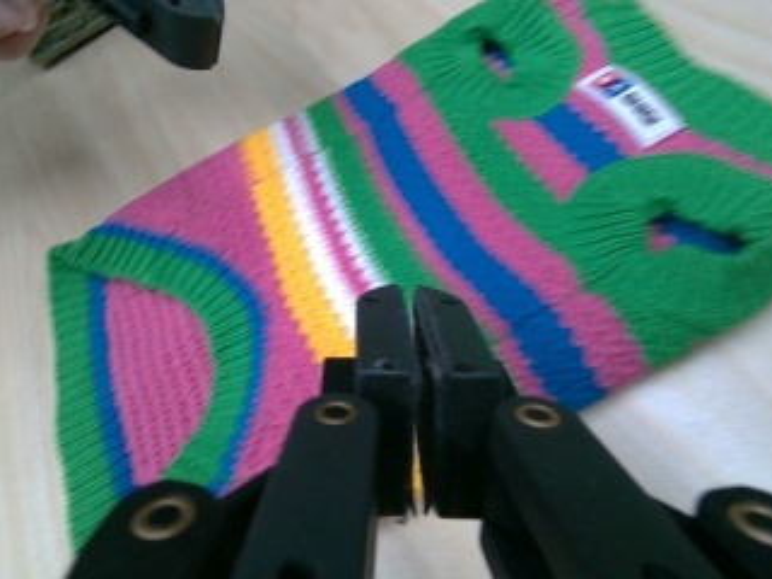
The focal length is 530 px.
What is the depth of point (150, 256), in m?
0.21
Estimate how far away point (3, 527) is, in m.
0.19
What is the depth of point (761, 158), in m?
0.16
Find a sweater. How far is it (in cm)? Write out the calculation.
Pixel: (519, 203)
Edges: (62, 453), (749, 91)
Size in the image = sqrt((749 - 62)^2 + (453 - 91)^2) = 777 px
True size ≈ 27.1 cm
Distance = focal length * true size / size in the image = 530 * 27.1 / 777 = 18.5 cm
